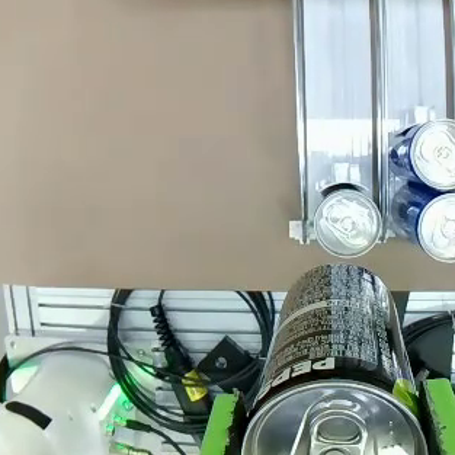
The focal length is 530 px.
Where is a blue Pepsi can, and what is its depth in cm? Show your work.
Pixel: (442, 223)
Endpoints: (429, 255), (443, 194)
Size in pixels = √((443 − 429)² + (255 − 194)²) = 63 px
Physical size ≈ 4.6 cm
Distance = focal length × physical size ÷ size in pixels = 530 × 4.6 ÷ 63 = 38.7 cm
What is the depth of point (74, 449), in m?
0.591
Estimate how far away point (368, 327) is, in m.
0.178
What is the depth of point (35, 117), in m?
0.512
